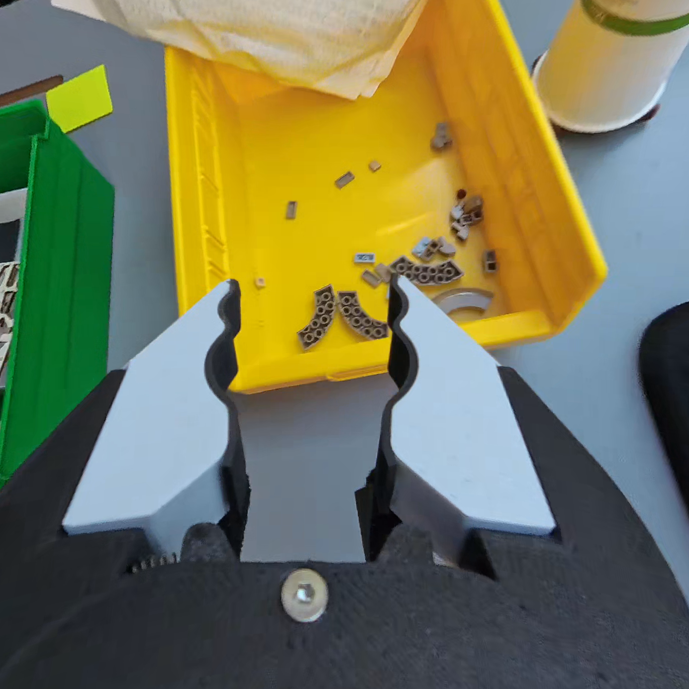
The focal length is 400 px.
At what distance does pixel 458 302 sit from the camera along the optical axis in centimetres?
29.0

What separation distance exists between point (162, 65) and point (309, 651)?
0.532 meters

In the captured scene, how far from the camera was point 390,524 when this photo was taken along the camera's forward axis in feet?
0.891

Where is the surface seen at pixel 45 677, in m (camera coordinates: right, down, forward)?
(-0.033, 0.036, 0.044)

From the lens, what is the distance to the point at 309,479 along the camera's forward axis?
295mm

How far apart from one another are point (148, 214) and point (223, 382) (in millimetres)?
336

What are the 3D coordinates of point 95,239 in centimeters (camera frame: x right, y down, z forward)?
(-22.5, -9.6, 33.9)

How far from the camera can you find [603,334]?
28.5cm

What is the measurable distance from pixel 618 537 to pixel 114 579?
73mm

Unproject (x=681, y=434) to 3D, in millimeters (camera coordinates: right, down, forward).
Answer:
(196, 51, 255)

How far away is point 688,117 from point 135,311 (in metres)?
0.466

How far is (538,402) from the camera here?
3.42 inches

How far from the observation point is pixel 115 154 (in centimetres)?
38.8

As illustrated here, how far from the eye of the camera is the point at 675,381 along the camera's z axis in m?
0.257

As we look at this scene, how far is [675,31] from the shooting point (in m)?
0.230

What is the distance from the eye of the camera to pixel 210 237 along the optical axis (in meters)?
0.257

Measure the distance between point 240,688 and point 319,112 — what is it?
0.392 metres
